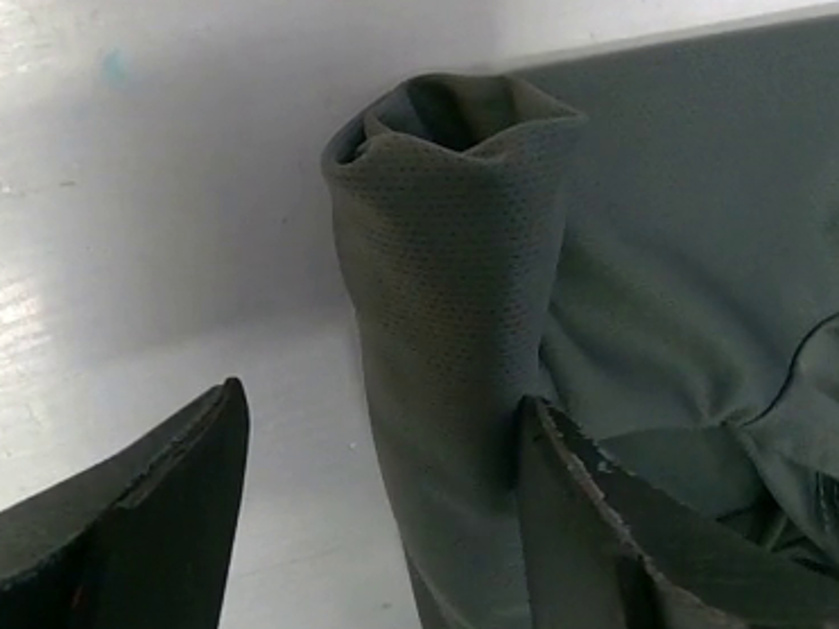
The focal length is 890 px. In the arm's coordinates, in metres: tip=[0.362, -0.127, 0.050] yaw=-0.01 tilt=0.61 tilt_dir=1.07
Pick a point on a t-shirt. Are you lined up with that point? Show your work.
T-shirt: pixel (439, 259)
Going straight down, the gripper lands at: (354, 370)
Gap right in the picture ≈ 0.010 m
Gap up in the picture ≈ 0.026 m
Picture right, in the arm's axes = (cos(yaw), sin(yaw)) = (cos(-0.01), sin(-0.01)) = (1.000, -0.010)
Picture up, in the arm's axes = (-sin(yaw), cos(yaw)) = (0.010, 1.000)
Move = gap right × picture right + gap up × picture up = 0.010 × (1.000, -0.010) + 0.026 × (0.010, 1.000) = (0.010, 0.026) m
New position = tip + move = (0.362, -0.127) + (0.010, 0.026) = (0.372, -0.101) m
Length of the move = √(0.010² + 0.026²) = 0.028 m
Lined up (within 0.02 m)? 0.028 ≥ 0.02, so no
